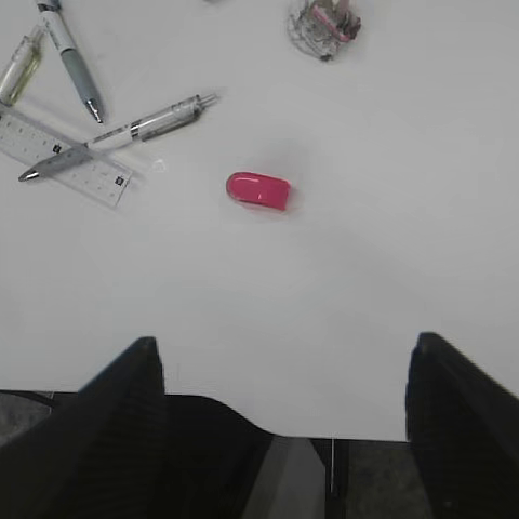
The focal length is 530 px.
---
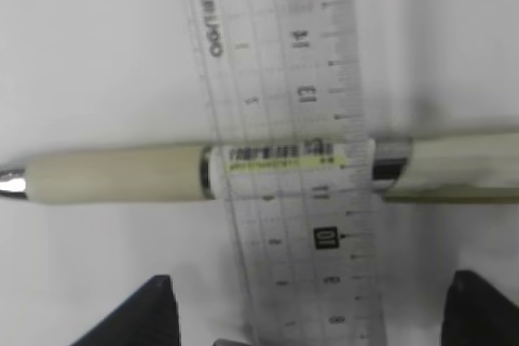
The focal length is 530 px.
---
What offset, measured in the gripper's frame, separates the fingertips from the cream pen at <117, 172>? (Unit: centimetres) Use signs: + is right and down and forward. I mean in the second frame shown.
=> [-3.9, -2.9, 0.1]
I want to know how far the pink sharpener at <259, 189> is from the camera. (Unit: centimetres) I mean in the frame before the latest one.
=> 32.3
